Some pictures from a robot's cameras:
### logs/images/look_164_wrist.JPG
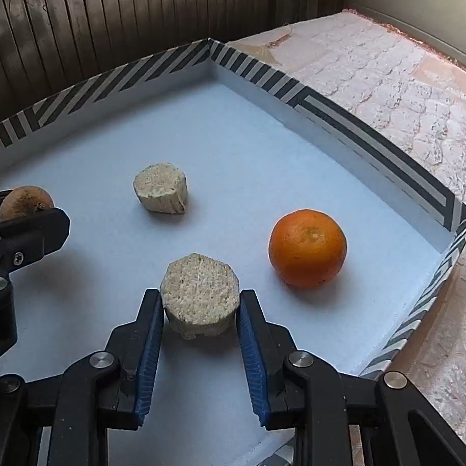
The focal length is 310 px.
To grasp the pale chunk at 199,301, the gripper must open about 3 centimeters.
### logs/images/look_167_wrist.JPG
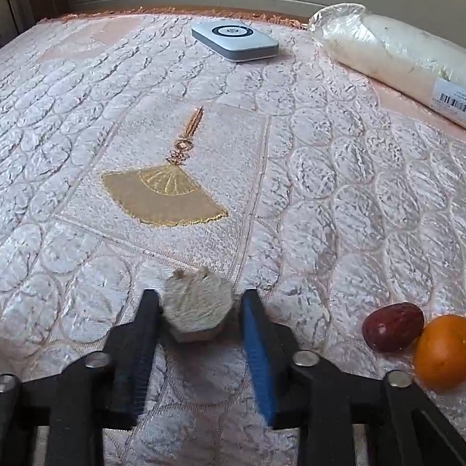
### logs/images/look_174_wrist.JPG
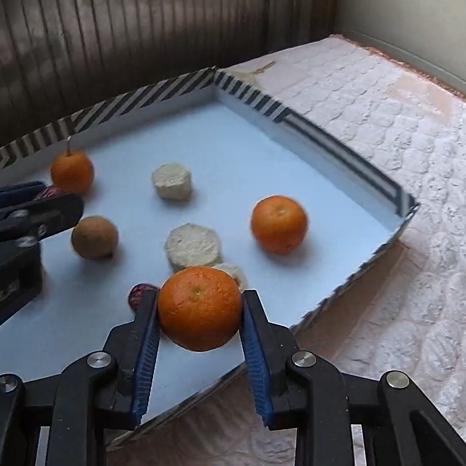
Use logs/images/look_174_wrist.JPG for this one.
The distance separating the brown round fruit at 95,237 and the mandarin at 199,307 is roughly 9 centimeters.
